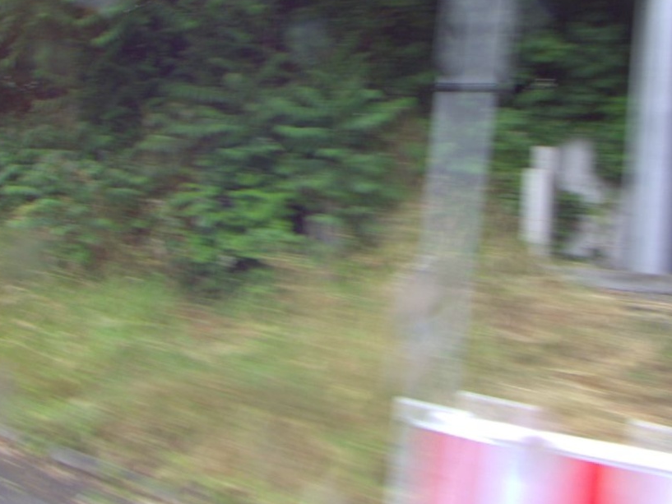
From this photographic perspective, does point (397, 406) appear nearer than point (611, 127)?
Yes

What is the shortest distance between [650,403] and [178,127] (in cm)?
567

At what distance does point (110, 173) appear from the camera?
29.4 feet

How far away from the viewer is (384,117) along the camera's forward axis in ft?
23.7

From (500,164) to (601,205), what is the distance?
1.07 m

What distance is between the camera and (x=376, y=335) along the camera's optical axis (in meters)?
4.83

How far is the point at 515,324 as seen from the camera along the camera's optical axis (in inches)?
242

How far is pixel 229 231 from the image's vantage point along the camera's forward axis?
7.59m

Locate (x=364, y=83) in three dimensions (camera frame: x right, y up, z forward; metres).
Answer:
(0.28, 1.68, 8.45)

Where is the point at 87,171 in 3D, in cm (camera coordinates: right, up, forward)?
(-263, 82, 840)

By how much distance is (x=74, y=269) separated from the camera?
7.27 meters

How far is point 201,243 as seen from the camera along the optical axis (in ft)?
24.7

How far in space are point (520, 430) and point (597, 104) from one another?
410cm

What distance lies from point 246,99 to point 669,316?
448cm

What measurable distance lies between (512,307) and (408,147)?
2324 millimetres

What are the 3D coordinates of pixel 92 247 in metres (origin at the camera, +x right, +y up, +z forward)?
(-2.22, 0.04, 7.22)

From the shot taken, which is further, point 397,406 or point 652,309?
point 652,309

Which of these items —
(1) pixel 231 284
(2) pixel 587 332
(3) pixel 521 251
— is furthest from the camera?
(1) pixel 231 284

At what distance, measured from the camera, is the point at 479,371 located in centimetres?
518

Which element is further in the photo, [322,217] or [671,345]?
[322,217]

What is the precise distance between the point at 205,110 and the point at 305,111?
4.40 feet

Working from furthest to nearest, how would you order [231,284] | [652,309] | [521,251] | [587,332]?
[231,284] > [521,251] > [652,309] > [587,332]

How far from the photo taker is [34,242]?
7697 millimetres
